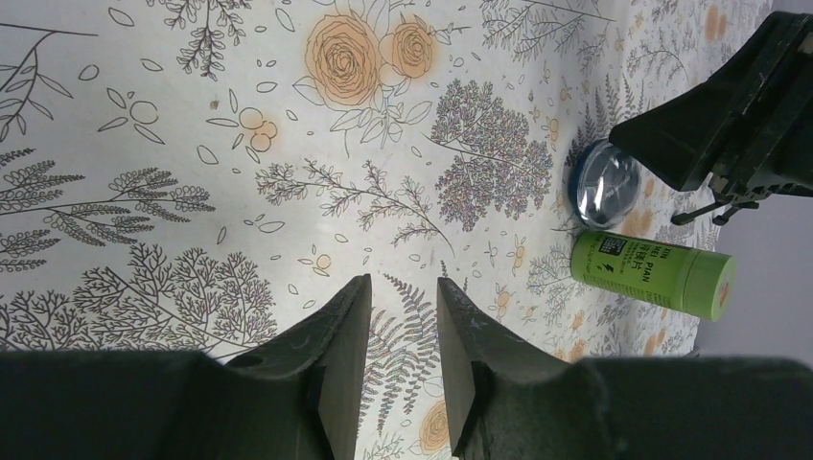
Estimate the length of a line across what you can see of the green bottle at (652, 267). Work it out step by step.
Actual size ≈ 4.6 cm
Edges: (644, 301), (659, 243)
Apparent size = √((659 - 644)² + (301 - 243)²) = 60 px
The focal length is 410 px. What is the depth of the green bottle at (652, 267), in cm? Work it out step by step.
Distance = focal length · actual size / apparent size = 410 · 4.6 / 60 = 31.4 cm
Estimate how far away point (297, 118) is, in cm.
17.6
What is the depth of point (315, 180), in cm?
18.7
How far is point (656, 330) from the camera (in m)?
0.56
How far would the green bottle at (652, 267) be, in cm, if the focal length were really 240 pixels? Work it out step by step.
Distance = focal length · actual size / apparent size = 240 · 4.6 / 60 = 18.4 cm
